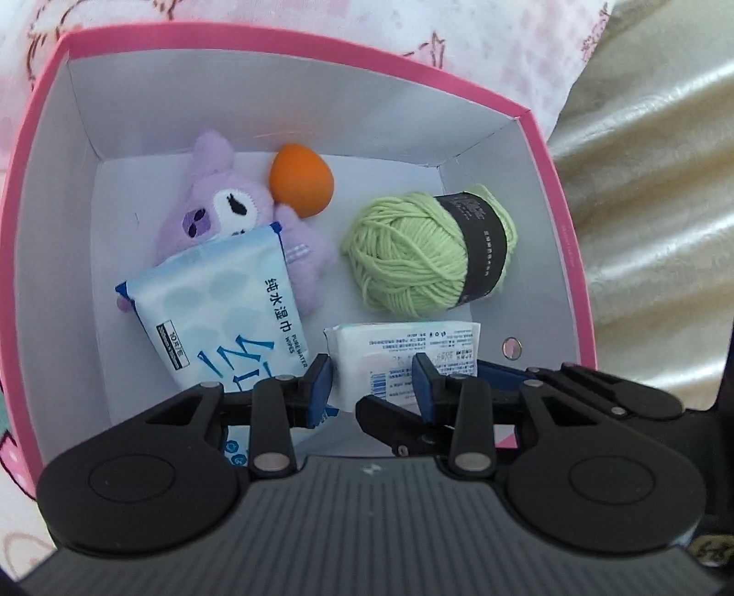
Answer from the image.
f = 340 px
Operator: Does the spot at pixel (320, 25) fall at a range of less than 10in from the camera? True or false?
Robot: true
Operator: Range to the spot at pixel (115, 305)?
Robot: 5.8in
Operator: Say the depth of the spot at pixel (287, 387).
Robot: 4.2in
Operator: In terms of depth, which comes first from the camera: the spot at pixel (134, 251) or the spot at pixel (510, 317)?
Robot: the spot at pixel (134, 251)
